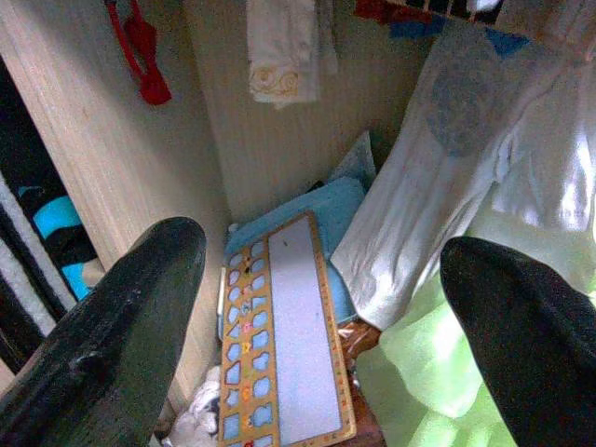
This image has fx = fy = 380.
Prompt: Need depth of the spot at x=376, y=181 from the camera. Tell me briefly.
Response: 55.2 cm.

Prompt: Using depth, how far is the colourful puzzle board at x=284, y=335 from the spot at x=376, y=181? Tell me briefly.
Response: About 26.0 cm.

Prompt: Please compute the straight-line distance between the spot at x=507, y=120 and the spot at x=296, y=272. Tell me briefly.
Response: About 36.7 cm, straight-line.

